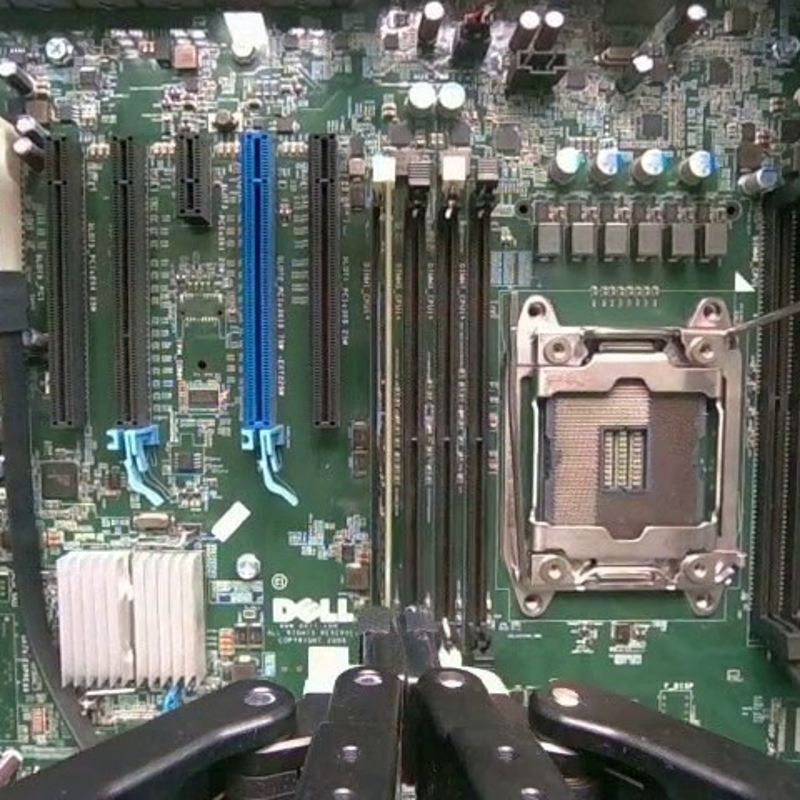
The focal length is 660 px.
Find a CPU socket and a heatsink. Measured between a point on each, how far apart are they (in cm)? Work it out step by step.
CPU socket: at (622, 420), depth ≈ 20.8 cm
Heatsink: at (130, 607), depth ≈ 20.7 cm
Gap in the image plane ≈ 16.7 cm
Depth gap = 20.8 − 20.7 = 0.1 cm
Total distance = √(gap in the image plane² + depth gap²) = √(16.7² + 0.1²) = 16.7 cm
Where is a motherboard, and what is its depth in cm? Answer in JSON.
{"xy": [255, 274], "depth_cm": 20.2}
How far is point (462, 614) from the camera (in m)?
0.211
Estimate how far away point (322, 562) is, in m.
0.214
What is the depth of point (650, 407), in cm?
20.8
